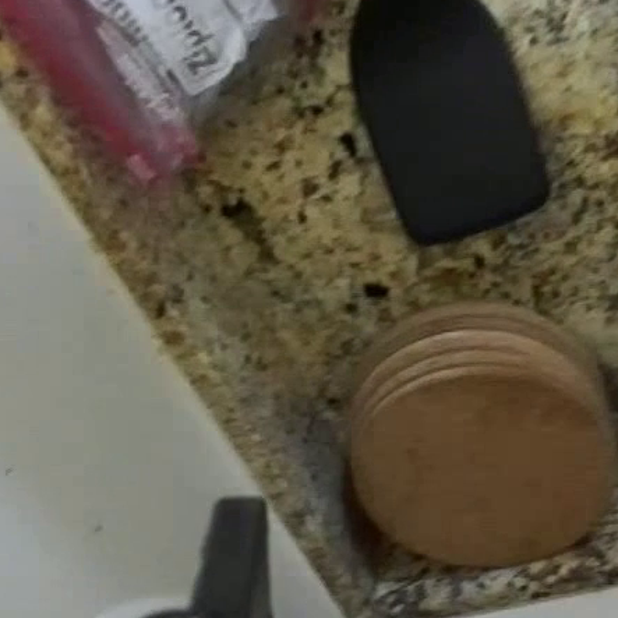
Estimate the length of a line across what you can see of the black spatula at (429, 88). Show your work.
Actual size ≈ 9.2 cm
Edge pixels: (360, 112), (512, 61)
Size in the image = √((512 - 360)² + (112 - 61)²) = 160 px
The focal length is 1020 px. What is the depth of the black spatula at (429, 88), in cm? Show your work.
Depth = focal length · actual size / size in the image = 1020 · 9.2 / 160 = 58.6 cm
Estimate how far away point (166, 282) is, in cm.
60.2
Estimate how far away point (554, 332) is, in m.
0.668
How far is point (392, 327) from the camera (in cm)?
70.8
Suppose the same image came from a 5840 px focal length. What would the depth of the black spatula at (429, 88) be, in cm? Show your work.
Depth = focal length · actual size / size in the image = 5840 · 9.2 / 160 = 335.8 cm
